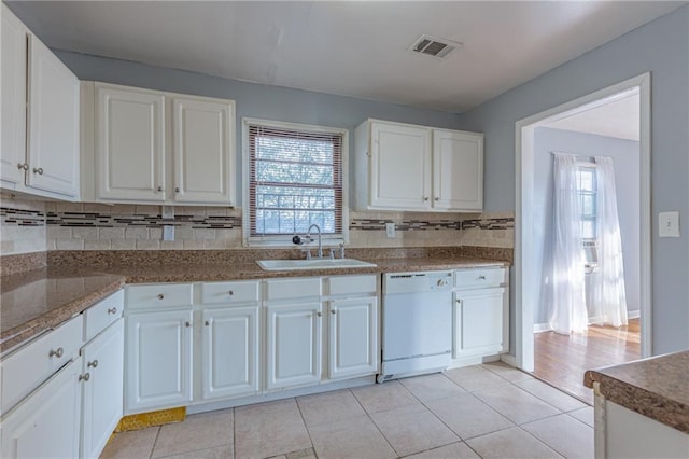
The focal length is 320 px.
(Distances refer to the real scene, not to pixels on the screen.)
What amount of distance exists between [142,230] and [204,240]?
1.41 ft

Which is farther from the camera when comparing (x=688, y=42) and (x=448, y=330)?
(x=448, y=330)

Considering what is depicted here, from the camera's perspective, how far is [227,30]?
2.02m

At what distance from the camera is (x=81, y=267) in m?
2.20

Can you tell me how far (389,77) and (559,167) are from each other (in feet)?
8.18

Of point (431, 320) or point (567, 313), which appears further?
point (567, 313)

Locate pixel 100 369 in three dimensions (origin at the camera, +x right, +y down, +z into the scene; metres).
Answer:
(-1.17, 0.67, 1.54)

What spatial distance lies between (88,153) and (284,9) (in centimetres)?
153

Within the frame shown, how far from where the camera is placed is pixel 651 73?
1.89 meters

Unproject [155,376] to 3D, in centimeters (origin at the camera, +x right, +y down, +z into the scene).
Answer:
(-112, 87, 190)

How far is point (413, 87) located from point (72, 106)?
248cm

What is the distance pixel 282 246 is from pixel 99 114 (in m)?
1.52

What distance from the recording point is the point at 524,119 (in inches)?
107

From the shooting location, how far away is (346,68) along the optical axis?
2.48 m

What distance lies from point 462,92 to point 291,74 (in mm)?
1538

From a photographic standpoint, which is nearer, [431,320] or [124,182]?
[124,182]

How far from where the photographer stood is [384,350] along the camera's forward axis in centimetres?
241

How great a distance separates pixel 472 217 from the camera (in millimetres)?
3316

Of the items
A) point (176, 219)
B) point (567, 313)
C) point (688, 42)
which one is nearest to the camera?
point (688, 42)

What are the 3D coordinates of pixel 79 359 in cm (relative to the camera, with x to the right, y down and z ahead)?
(-111, 54, 134)

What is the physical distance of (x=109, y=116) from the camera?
207 centimetres

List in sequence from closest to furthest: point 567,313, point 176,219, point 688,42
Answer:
point 688,42, point 176,219, point 567,313

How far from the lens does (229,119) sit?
2.32 metres
